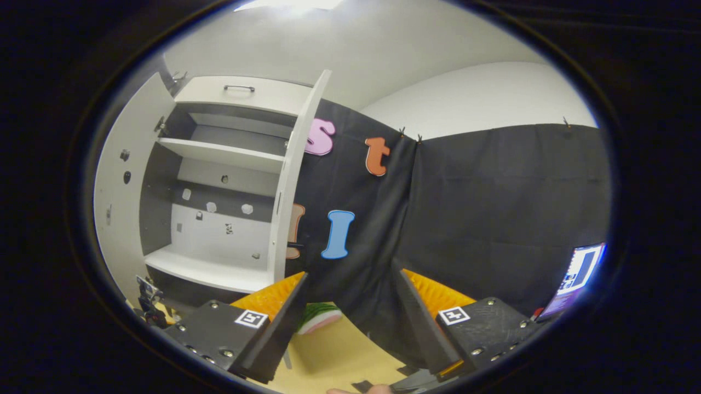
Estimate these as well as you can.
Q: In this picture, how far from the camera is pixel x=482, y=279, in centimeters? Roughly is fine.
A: Depth: 62 cm.
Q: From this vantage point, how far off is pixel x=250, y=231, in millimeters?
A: Close to 665 mm.
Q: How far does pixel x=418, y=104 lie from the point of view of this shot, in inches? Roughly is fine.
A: 58 in or so.
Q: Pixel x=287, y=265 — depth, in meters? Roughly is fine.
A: Close to 0.84 m.
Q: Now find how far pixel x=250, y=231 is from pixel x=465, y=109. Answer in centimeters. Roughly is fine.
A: It comes to 171 cm.
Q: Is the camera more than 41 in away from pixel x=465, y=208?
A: No.
